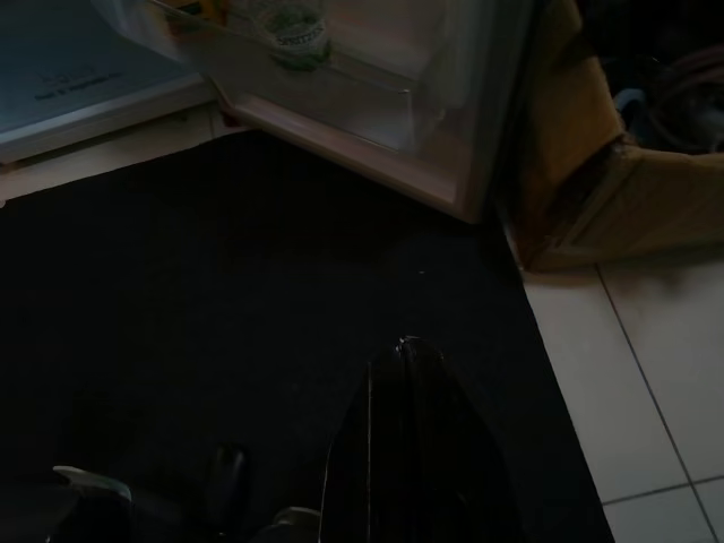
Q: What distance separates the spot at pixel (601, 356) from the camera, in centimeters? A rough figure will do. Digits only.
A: 66
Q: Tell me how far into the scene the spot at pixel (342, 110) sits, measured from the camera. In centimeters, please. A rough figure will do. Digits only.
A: 44
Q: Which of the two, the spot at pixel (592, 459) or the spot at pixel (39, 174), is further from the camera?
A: spot at pixel (39, 174)
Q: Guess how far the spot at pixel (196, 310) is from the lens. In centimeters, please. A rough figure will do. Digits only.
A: 77
